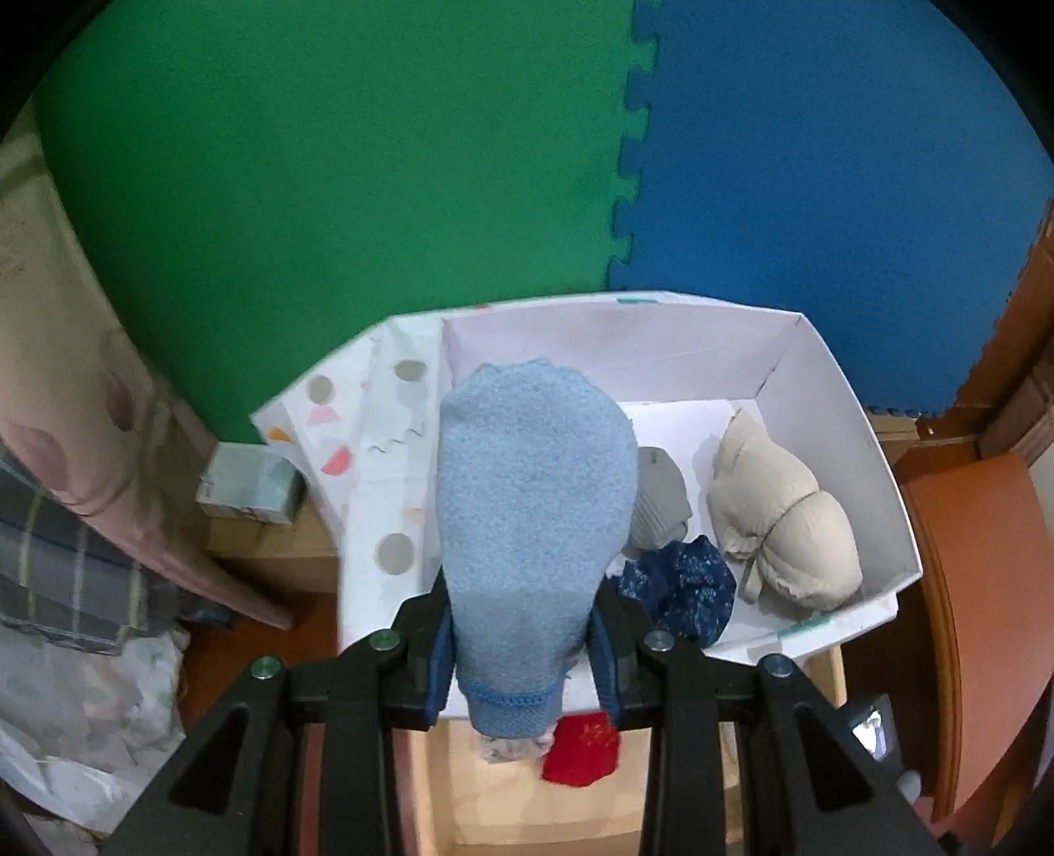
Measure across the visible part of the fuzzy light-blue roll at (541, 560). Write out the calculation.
Physical size: about 4.0 cm
Edges: (441, 560), (610, 560)
Size in the image = 610 - 441 = 169 px
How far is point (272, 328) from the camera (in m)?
0.430
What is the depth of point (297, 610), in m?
0.675
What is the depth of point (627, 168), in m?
0.315
